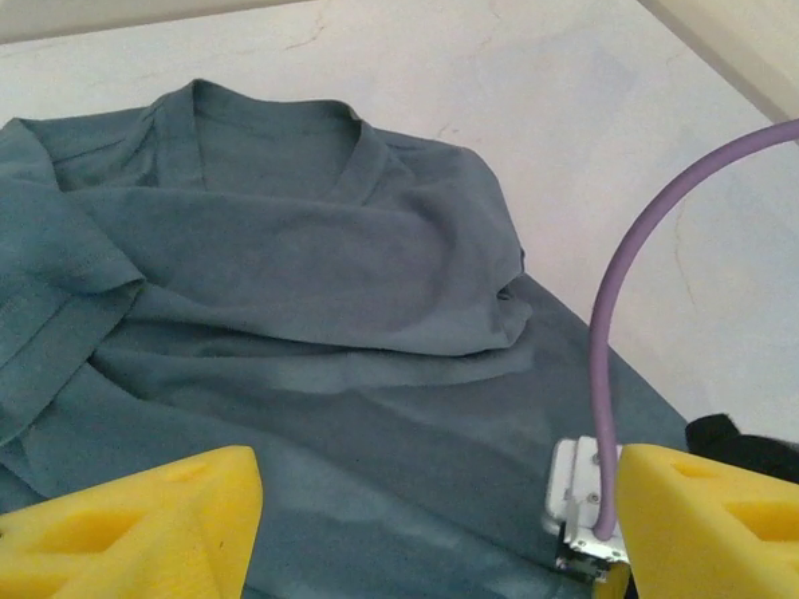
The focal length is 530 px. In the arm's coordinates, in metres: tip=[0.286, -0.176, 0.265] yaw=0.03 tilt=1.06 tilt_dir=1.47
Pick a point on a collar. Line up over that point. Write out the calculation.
Collar: pixel (275, 131)
Going straight down, the gripper lands at: (340, 582)
Gap right in the image ≈ -0.088 m
Gap up in the image ≈ 0.340 m
Image right, in the arm's axes = (cos(yaw), sin(yaw)) = (cos(0.03), sin(0.03)) = (1.000, 0.030)
Image up, in the arm's axes = (-sin(yaw), cos(yaw)) = (-0.030, 1.000)
Move = gap right × image right + gap up × image up = -0.088 × (1.000, 0.030) + 0.340 × (-0.030, 1.000) = (-0.098, 0.337) m
Goal = tip + move = (0.286, -0.176) + (-0.098, 0.337) = (0.188, 0.161) m
Distance to move = √((-0.098)² + 0.337²) = 0.351 m
Lined up before moving (within 0.02 m)? 0.351 ≥ 0.02, so no
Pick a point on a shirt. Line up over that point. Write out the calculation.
Shirt: pixel (309, 265)
Going straight down, the gripper lands at: (340, 582)
Gap right in the image ≈ -0.042 m
Gap up in the image ≈ 0.205 m
Image right, in the arm's axes = (cos(yaw), sin(yaw)) = (cos(0.03), sin(0.03)) = (1.000, 0.030)
Image up, in the arm's axes = (-sin(yaw), cos(yaw)) = (-0.030, 1.000)
Move = gap right × image right + gap up × image up = -0.042 × (1.000, 0.030) + 0.205 × (-0.030, 1.000) = (-0.048, 0.204) m
Goal = tip + move = (0.286, -0.176) + (-0.048, 0.204) = (0.238, 0.028) m
Distance to move = √((-0.048)² + 0.204²) = 0.210 m
Lined up before moving (within 0.02 m)? 0.210 ≥ 0.02, so no
